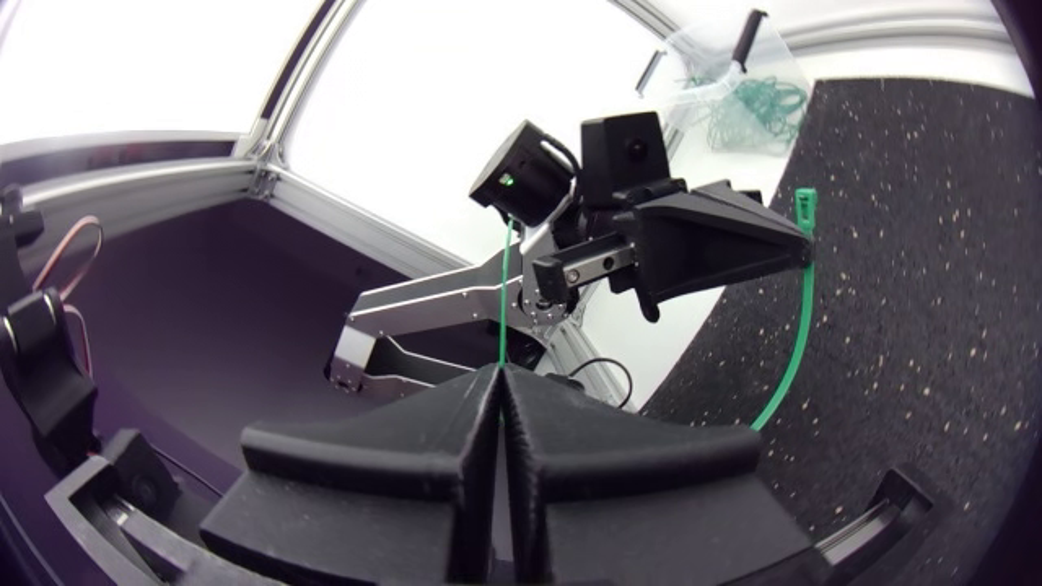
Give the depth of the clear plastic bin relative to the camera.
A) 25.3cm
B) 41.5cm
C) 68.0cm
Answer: B
